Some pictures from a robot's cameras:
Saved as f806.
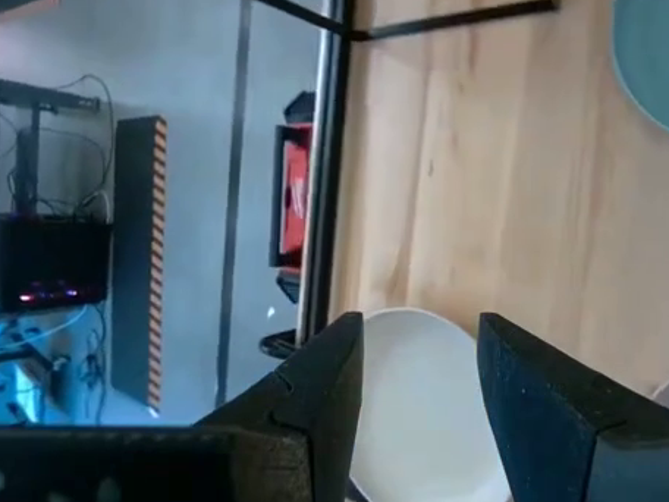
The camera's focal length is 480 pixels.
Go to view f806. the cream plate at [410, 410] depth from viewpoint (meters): 0.45
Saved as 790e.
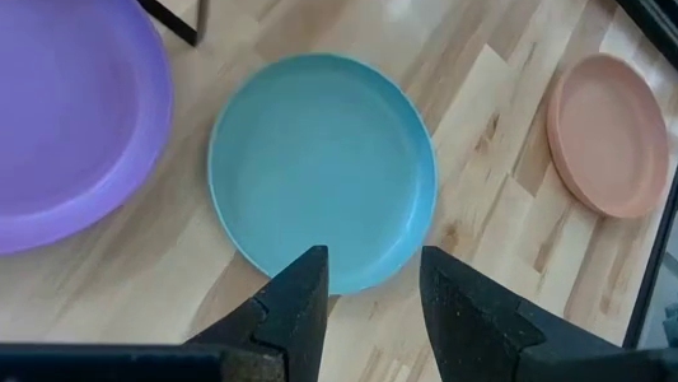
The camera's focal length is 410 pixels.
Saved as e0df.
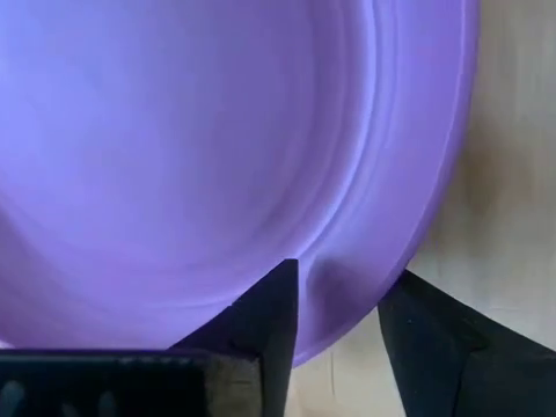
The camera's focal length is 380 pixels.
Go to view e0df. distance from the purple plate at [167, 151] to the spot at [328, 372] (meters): 0.09
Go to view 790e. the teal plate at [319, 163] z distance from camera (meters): 0.33
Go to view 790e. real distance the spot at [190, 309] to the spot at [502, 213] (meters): 0.29
